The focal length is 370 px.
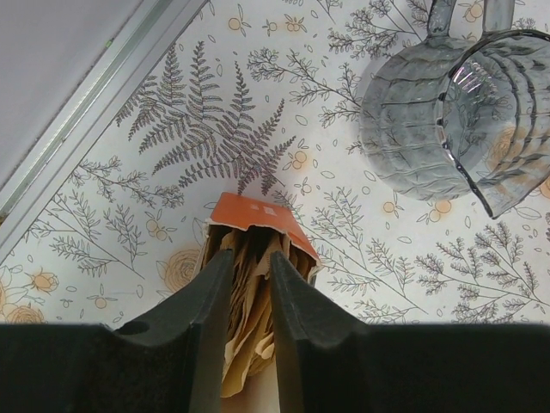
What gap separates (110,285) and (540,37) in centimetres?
31.2

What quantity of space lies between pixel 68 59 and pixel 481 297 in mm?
377

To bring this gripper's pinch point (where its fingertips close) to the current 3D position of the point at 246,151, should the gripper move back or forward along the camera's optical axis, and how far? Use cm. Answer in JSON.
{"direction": "forward", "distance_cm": 12.7}

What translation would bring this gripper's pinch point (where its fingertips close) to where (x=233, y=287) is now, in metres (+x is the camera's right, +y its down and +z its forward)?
(-0.009, 0.015, 0.012)

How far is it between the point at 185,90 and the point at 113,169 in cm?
8.0

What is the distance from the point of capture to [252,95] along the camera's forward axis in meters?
0.270

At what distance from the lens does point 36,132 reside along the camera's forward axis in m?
0.305

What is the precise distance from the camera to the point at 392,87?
0.769 ft

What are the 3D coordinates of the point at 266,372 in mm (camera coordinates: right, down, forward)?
(-4, 85, 188)

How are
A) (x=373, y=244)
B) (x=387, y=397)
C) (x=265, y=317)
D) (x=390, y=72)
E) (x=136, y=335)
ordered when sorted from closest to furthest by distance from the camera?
1. (x=387, y=397)
2. (x=136, y=335)
3. (x=265, y=317)
4. (x=390, y=72)
5. (x=373, y=244)

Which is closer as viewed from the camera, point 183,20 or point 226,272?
point 226,272

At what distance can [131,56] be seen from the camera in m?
0.272

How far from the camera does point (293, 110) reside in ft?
0.898

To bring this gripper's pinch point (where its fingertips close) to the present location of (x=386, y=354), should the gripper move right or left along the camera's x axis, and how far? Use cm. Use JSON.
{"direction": "right", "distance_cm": 1.9}

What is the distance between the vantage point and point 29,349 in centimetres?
3.1

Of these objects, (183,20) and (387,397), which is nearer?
(387,397)

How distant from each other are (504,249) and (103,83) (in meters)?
0.341

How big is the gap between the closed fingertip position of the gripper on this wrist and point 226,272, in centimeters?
3.0

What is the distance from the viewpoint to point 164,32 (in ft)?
0.867

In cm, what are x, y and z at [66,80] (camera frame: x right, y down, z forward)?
(-16.7, -10.1, 28.7)

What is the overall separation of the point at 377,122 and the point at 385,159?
2.6 cm

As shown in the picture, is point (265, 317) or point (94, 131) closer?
point (265, 317)

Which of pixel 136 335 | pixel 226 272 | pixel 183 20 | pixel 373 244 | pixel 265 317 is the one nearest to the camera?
pixel 136 335

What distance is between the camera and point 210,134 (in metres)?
0.273

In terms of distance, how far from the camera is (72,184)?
27.2cm

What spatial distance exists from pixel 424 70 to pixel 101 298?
279 mm

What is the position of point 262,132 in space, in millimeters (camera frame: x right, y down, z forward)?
(-10, -54, 275)
